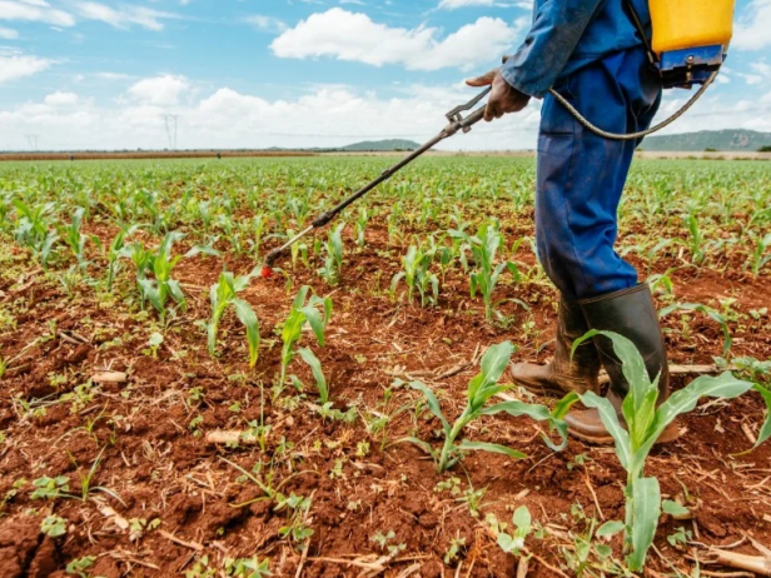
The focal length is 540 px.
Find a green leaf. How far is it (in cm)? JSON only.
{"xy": [643, 519], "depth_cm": 89.5}
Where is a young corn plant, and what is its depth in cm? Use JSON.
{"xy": [650, 430], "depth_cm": 101.0}
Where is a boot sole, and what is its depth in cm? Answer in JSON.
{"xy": [610, 439], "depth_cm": 129.2}
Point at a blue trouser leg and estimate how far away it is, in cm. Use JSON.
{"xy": [590, 172], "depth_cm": 119.3}
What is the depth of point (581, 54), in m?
1.181
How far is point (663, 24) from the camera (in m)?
1.117
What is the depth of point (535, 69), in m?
1.195
